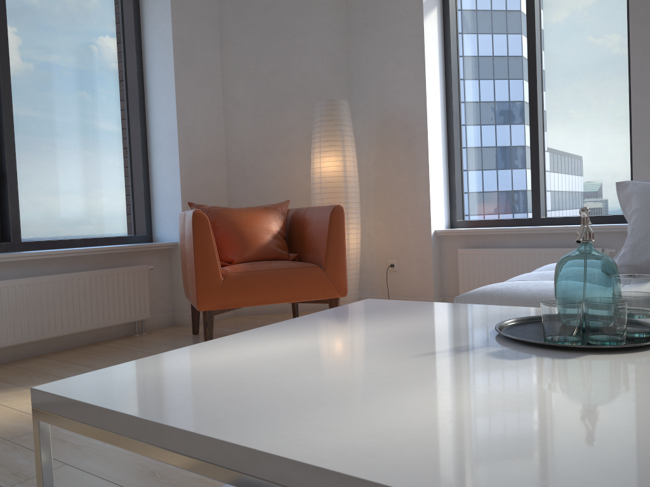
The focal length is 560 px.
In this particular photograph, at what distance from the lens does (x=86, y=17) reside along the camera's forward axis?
153 inches

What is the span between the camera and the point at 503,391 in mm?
817

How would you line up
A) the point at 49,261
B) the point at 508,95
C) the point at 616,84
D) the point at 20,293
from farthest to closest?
the point at 508,95 > the point at 616,84 > the point at 49,261 > the point at 20,293

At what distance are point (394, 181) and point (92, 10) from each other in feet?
8.05

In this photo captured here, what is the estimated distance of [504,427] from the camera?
68 centimetres

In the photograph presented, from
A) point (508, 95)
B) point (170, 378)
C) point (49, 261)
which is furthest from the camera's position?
point (508, 95)

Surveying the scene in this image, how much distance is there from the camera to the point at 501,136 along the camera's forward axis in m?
4.22

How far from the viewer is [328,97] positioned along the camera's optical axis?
14.4ft

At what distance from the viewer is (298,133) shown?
14.3 ft

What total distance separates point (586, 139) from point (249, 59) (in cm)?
251

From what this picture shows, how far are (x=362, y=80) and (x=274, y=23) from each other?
0.81 metres

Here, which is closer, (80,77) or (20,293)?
(20,293)

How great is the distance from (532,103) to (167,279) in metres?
2.86

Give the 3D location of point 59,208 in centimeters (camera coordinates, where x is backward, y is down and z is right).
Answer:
(-371, -23, -175)

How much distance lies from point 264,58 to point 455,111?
60.0 inches

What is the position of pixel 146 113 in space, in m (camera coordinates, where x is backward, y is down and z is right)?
(-4.11, -0.95, -1.30)

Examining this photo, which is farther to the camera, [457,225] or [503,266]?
[457,225]

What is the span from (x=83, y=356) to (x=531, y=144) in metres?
3.22

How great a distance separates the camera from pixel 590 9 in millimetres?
3813

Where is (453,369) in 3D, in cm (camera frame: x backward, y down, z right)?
(-94, 21, 22)

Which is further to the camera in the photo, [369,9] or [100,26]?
[369,9]

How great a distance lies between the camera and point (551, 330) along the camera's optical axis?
106 centimetres

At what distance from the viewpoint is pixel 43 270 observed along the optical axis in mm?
3298
